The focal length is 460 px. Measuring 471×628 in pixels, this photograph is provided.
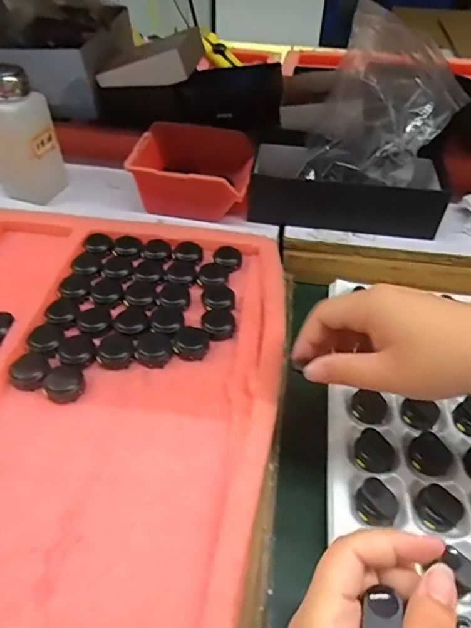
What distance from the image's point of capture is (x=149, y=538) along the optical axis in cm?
28.2

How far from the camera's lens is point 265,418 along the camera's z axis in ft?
1.064

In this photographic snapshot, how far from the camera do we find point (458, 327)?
24.8 cm

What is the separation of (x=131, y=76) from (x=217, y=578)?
55.0 cm

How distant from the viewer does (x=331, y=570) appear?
0.211 metres

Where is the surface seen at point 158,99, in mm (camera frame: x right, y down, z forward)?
(-96, -269, 580)

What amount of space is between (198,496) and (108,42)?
56.6cm

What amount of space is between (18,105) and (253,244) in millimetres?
268

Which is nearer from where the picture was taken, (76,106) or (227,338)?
(227,338)

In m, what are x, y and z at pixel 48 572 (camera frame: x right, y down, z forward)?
(-0.107, 0.148, 0.264)

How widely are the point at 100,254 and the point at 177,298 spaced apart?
0.101 metres

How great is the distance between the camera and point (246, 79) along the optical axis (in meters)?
0.619

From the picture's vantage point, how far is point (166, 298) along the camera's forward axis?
42.1 centimetres

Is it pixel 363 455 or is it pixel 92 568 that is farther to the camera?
pixel 363 455

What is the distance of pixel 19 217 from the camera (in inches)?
19.31

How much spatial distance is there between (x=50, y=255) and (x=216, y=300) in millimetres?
177

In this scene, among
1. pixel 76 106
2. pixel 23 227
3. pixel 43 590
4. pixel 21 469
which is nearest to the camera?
pixel 43 590

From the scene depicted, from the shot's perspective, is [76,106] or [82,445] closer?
[82,445]

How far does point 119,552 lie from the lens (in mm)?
275

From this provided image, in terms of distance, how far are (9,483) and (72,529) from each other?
2.18 inches

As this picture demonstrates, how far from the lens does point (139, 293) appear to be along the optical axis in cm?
42.3

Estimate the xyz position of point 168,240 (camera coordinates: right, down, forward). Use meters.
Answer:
(-0.069, -0.075, 0.476)

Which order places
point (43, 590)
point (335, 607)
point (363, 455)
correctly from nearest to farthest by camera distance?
point (335, 607), point (43, 590), point (363, 455)
